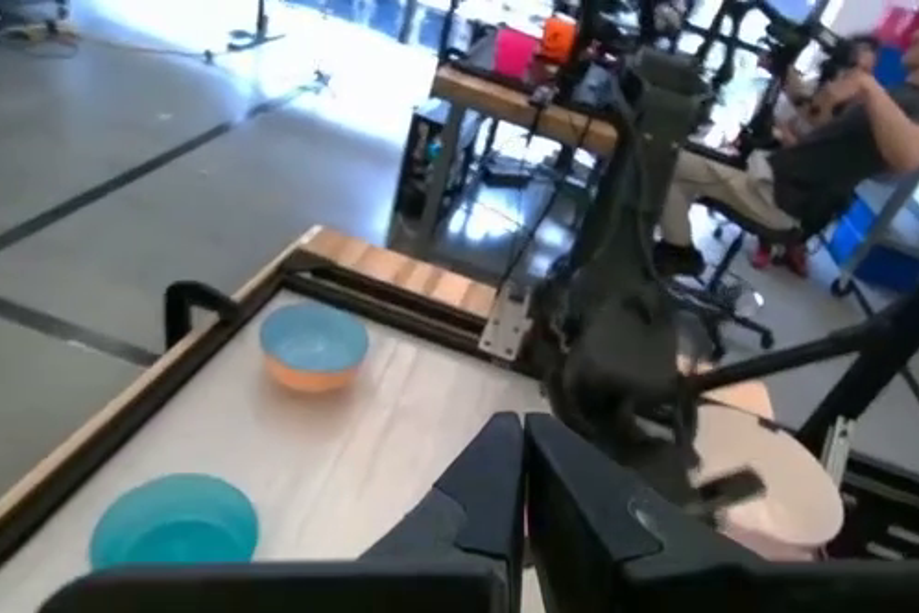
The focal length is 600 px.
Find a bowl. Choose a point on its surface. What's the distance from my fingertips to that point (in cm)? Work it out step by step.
Where the fingertips would meet: at (522, 442), depth ≈ 11.0 cm
Bowl: at (310, 335), depth ≈ 71.4 cm
Forward = object depth - fingertip depth = 71.4 - 11.0 = 60.4 cm
Right of the fingertips ≈ -19.6 cm
Down from the fingertips ≈ -2.2 cm
Straight-line distance = √(forward² + right² + down²) = √(60.4² + (-19.6)² + (-2.2)²) = 63.5 cm
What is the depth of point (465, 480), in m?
0.077
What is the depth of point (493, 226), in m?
3.018
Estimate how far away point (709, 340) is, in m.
2.652
